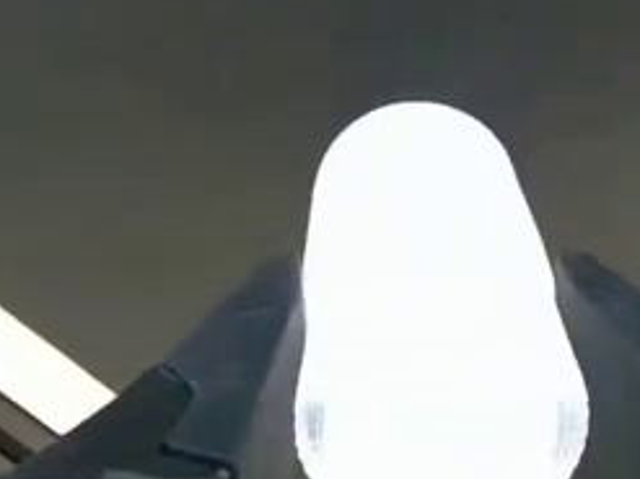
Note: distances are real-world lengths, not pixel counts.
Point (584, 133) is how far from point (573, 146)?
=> approx. 0.003 m
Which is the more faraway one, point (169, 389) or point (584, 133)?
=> point (584, 133)
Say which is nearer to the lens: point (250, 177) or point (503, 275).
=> point (503, 275)
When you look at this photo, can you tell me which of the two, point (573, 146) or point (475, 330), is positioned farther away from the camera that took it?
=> point (573, 146)
